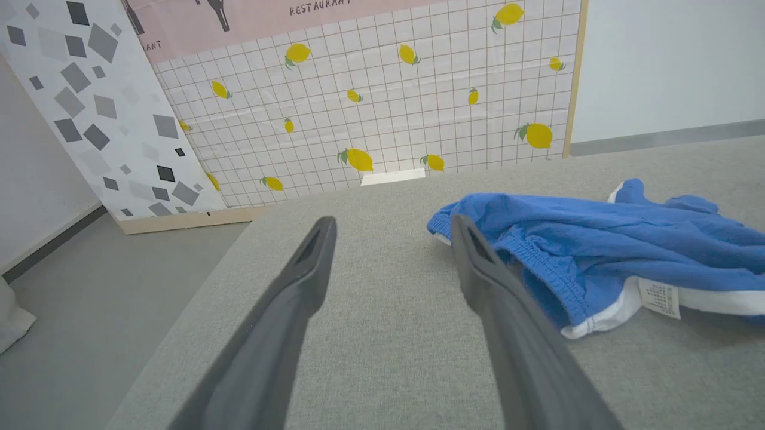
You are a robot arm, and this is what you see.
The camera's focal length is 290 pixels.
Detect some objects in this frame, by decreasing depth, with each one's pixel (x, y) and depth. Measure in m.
lemon print partition board: [286, 111]; 0.930 m
blue jacket: [584, 263]; 0.225 m

